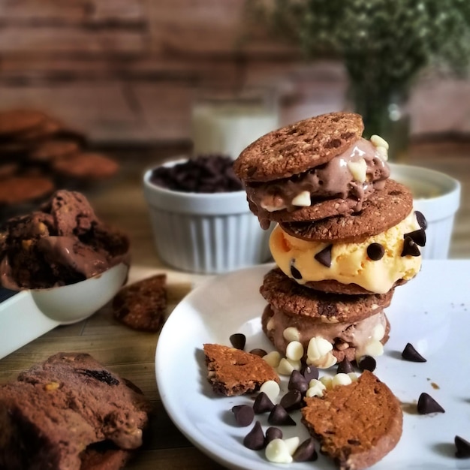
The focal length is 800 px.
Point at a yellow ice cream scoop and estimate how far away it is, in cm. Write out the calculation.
Pixel: (354, 257)
Edge pixels: (275, 260), (420, 254)
Size in the image = √((420 − 275)² + (260 − 254)²) = 145 px
Real size ≈ 6.6 cm
Depth = focal length × real size / size in the image = 800 × 6.6 / 145 = 36.4 cm
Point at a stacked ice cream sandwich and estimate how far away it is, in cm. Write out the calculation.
Pixel: (330, 236)
Edge pixels: (317, 117), (344, 358)
Size in the image = √((344 − 317)² + (358 − 117)²) = 243 px
Real size ≈ 10.9 cm
Depth = focal length × real size / size in the image = 800 × 10.9 / 243 = 35.9 cm
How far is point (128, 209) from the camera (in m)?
0.630
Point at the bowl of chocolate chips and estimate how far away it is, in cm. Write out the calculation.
Pixel: (203, 215)
Edge pixels: (158, 166), (247, 265)
Size in the image = √((247 − 158)² + (265 − 166)²) = 133 px
Real size ≈ 8.2 cm
Depth = focal length × real size / size in the image = 800 × 8.2 / 133 = 49.3 cm
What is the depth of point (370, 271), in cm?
36.0
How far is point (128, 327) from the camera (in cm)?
43.0
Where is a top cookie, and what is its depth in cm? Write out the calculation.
Pixel: (298, 147)
Edge pixels: (235, 171), (363, 123)
Size in the image = √((363 − 235)² + (171 − 123)²) = 137 px
Real size ≈ 5.9 cm
Depth = focal length × real size / size in the image = 800 × 5.9 / 137 = 34.5 cm
